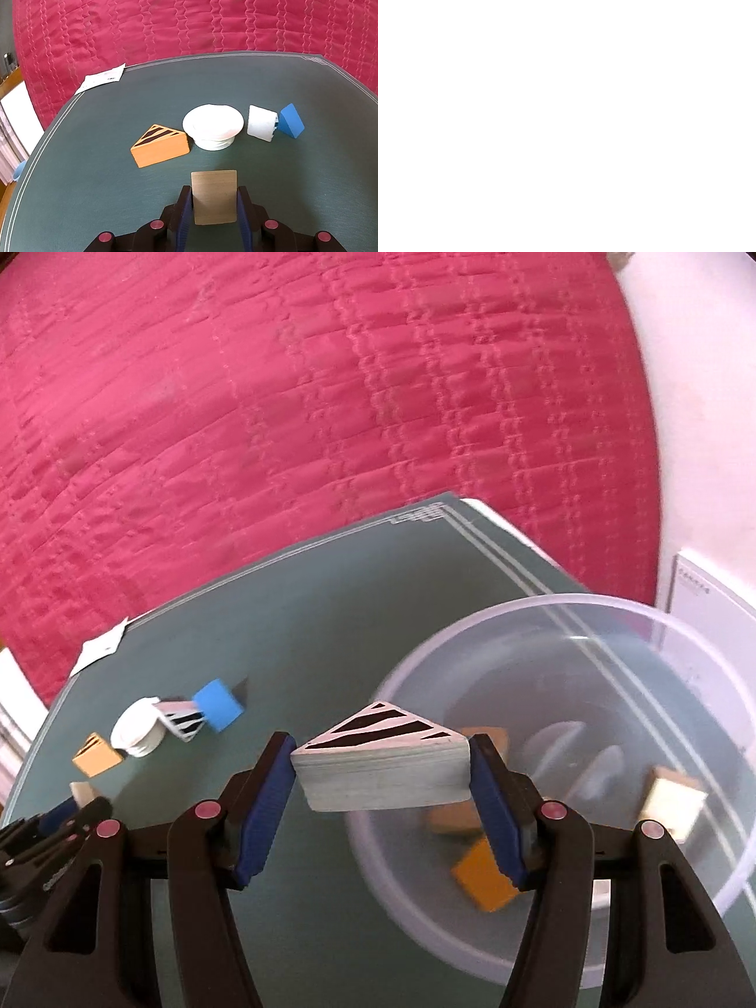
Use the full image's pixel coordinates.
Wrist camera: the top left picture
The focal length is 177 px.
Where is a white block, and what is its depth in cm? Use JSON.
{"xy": [261, 124], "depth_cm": 18.6}
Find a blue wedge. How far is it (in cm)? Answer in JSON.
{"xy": [291, 121], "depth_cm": 20.1}
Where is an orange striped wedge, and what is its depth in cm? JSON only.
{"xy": [160, 146], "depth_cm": 17.1}
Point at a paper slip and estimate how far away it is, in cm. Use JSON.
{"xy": [103, 80], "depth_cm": 37.8}
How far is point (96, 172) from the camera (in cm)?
17.4
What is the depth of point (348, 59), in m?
0.49
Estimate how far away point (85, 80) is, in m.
0.40
